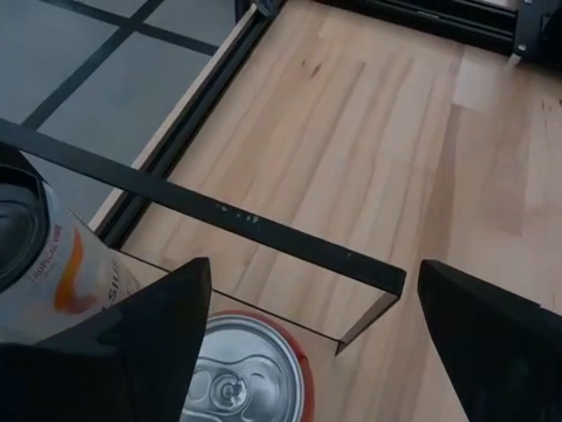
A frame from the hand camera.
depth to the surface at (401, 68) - 0.469 metres
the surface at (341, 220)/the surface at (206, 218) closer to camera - the surface at (206, 218)
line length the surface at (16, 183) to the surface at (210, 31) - 1.883 metres
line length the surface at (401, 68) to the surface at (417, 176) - 0.163 metres
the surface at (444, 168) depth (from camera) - 0.395 metres
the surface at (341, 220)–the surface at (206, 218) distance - 0.226 metres
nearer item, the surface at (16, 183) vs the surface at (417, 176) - the surface at (16, 183)
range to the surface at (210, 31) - 1.803 metres
